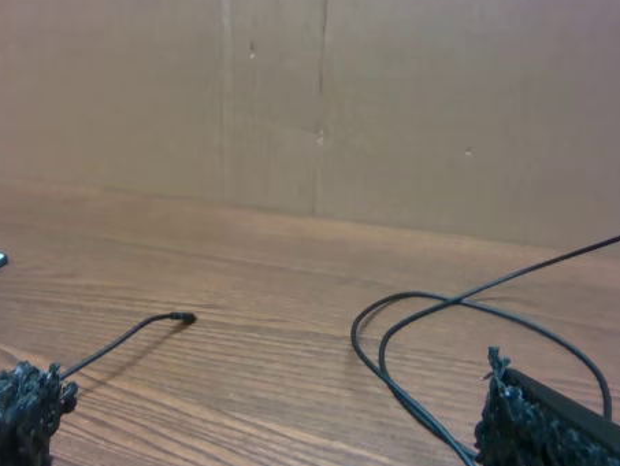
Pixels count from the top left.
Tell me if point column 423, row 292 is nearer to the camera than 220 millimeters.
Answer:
no
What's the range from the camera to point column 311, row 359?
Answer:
Point column 311, row 359 sits 382 millimeters from the camera.
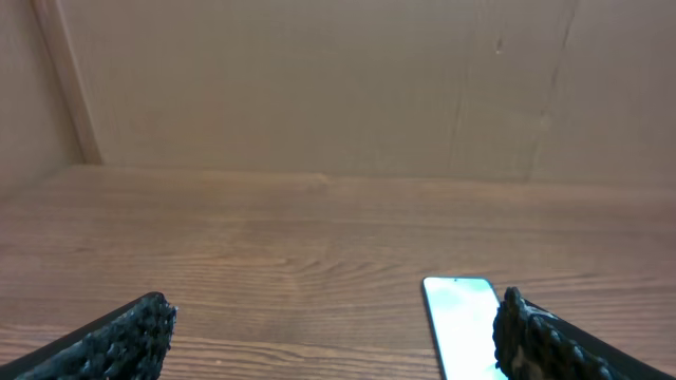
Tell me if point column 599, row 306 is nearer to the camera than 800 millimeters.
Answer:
yes
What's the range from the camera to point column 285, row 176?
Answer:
Point column 285, row 176 sits 639 millimeters from the camera.
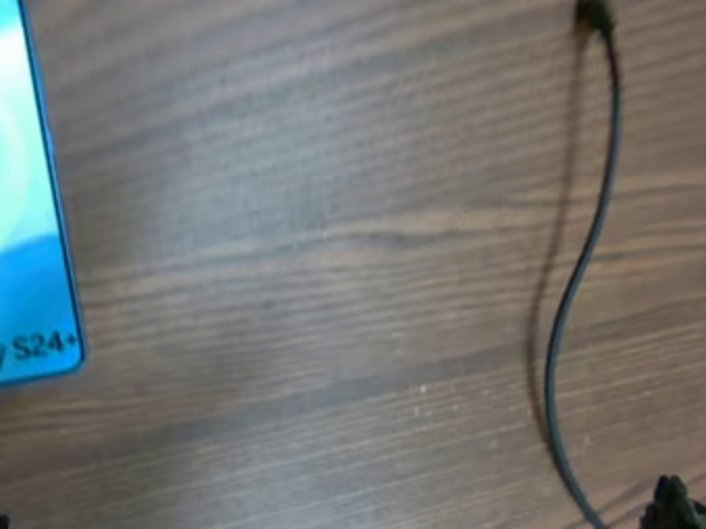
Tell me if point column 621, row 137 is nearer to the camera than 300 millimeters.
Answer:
no
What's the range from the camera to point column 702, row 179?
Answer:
Point column 702, row 179 sits 369 millimeters from the camera.
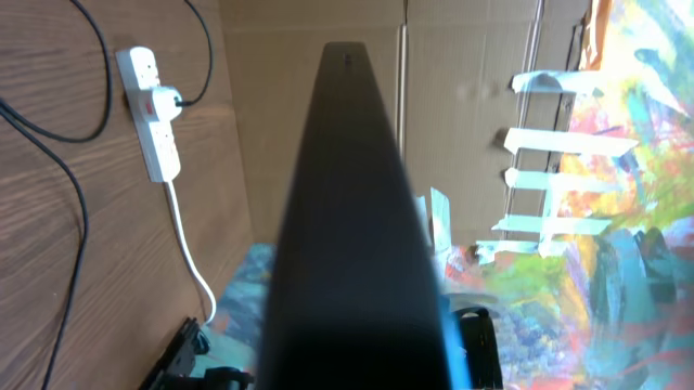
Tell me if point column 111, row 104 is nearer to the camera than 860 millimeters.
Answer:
yes
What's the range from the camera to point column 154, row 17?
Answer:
Point column 154, row 17 sits 591 millimeters from the camera.
